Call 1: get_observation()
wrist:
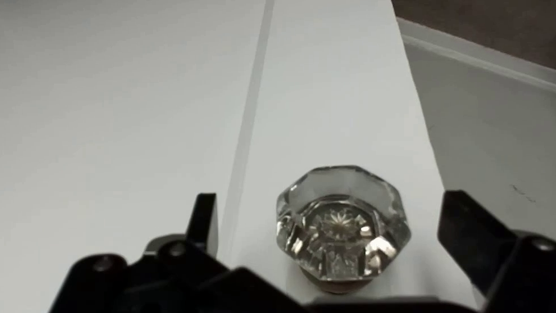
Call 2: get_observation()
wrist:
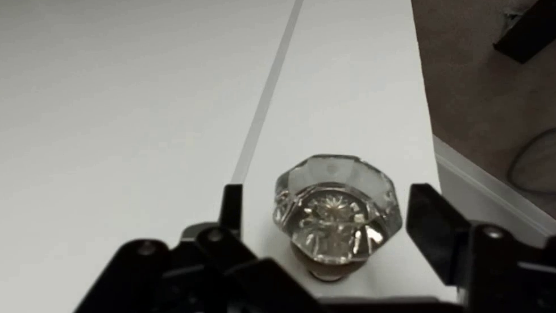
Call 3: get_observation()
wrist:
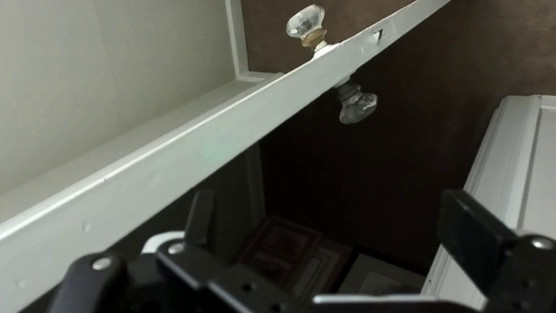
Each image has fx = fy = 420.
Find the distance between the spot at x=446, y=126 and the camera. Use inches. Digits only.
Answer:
56.7
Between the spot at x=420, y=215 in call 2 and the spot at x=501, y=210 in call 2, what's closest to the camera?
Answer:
spot at x=420, y=215 in call 2
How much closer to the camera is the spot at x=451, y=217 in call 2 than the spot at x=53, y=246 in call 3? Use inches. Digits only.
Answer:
3.1
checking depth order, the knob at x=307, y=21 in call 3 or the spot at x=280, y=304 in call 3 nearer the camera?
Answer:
spot at x=280, y=304 in call 3
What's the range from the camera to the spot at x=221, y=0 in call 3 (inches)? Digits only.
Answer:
59.3
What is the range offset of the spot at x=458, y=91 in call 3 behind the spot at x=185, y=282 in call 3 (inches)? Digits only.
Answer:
50.0
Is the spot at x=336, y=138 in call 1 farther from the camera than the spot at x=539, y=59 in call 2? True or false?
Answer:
false
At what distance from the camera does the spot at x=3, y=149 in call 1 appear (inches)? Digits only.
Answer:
12.1
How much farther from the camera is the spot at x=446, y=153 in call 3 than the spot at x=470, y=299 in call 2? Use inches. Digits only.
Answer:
54.9
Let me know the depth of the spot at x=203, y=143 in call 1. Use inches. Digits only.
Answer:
11.7
